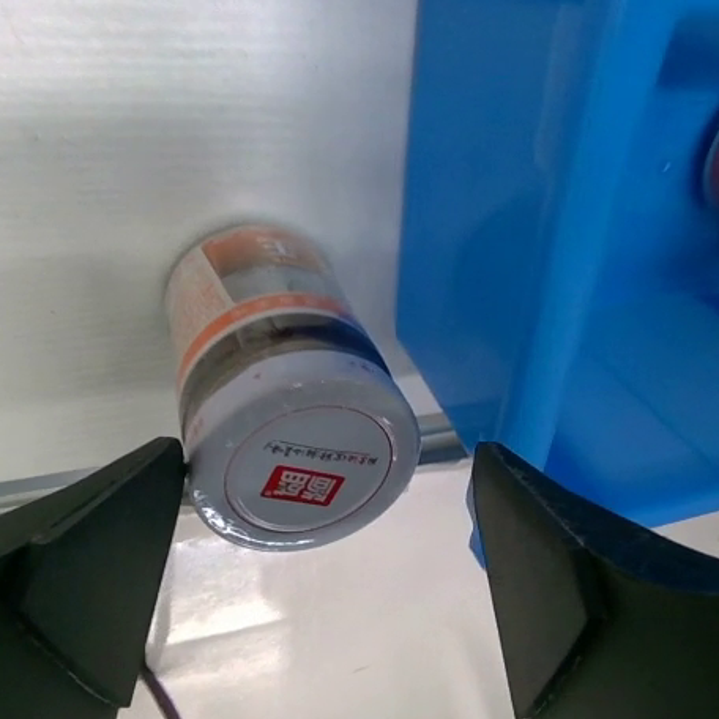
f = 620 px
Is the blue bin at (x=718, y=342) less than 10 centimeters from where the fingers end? no
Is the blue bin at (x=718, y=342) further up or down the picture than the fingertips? up
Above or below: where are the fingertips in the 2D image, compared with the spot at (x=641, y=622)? above
